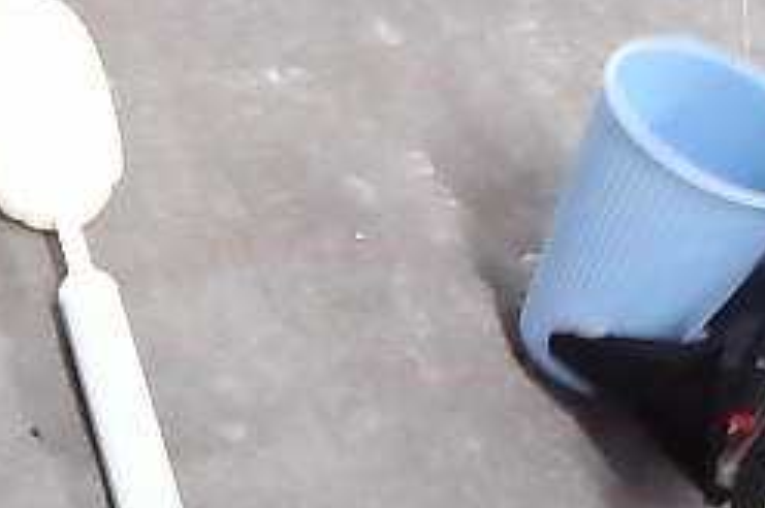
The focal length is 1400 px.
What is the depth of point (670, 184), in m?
0.429
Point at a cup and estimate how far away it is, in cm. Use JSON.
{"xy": [670, 236], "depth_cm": 44.3}
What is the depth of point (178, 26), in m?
0.578
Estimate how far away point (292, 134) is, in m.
0.563
